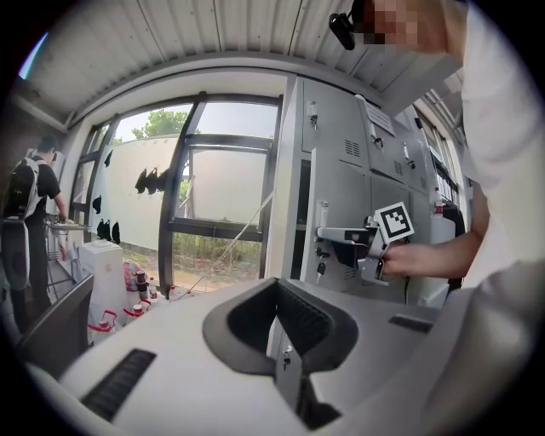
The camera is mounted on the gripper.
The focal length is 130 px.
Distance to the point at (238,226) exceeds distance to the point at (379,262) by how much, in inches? 33.2 in
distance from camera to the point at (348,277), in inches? 14.7 in
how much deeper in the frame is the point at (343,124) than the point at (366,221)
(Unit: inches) 6.3 in
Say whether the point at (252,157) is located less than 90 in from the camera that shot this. yes
